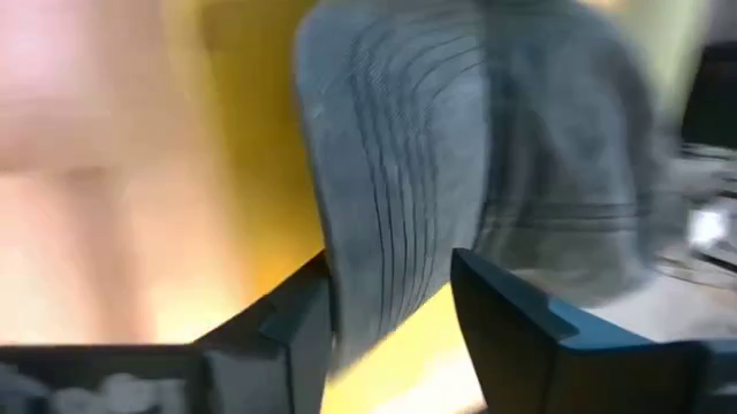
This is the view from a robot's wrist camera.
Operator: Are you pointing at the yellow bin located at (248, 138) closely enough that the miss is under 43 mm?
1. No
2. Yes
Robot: 1. No
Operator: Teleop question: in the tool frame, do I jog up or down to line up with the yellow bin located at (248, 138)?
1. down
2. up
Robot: 2. up
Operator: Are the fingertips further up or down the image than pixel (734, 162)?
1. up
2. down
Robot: 2. down
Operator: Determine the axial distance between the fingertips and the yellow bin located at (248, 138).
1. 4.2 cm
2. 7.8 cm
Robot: 2. 7.8 cm
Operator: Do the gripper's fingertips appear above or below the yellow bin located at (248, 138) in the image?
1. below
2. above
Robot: 1. below
